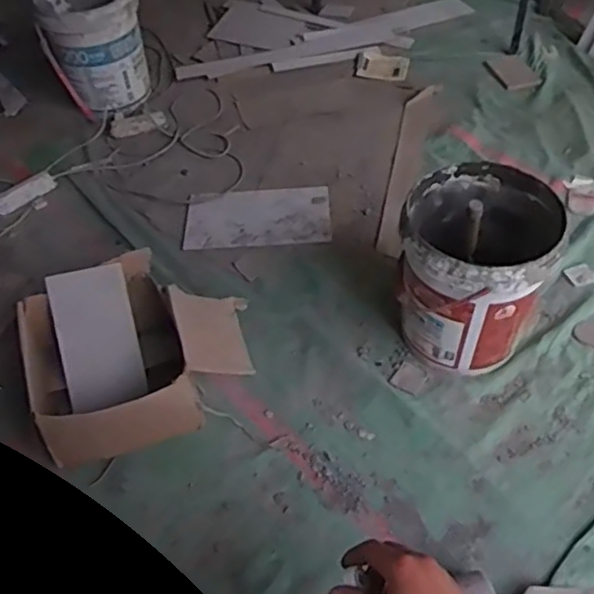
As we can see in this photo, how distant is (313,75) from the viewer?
2.172 meters

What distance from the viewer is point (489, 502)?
121.4cm

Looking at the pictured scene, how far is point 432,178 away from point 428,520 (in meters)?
0.676

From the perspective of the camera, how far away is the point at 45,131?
201.2cm

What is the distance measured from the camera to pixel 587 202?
1.716m

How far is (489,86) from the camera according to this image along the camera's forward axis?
7.048ft

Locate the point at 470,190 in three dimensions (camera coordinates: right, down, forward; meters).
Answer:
(0.367, -0.225, 1.338)

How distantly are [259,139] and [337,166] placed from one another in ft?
0.912

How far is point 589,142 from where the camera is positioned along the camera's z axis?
1884 millimetres

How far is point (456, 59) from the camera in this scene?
2.264 m

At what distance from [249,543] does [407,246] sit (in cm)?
63.9

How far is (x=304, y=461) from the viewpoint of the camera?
4.231ft

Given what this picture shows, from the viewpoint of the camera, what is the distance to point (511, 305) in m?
1.207

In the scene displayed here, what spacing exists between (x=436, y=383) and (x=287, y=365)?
331mm

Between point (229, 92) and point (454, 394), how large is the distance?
134.0 cm

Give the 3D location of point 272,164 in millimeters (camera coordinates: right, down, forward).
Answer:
(-73, -400, 1907)

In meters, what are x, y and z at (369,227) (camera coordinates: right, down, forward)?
(0.197, -0.190, 1.722)

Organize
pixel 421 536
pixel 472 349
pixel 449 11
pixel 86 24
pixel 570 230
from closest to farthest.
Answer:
1. pixel 421 536
2. pixel 472 349
3. pixel 570 230
4. pixel 86 24
5. pixel 449 11

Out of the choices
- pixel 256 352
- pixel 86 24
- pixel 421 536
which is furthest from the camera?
pixel 86 24

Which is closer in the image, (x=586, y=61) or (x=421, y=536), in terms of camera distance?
(x=421, y=536)

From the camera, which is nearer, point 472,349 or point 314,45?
point 472,349

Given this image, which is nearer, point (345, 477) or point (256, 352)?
point (345, 477)

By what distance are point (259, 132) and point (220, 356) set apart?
0.971 m
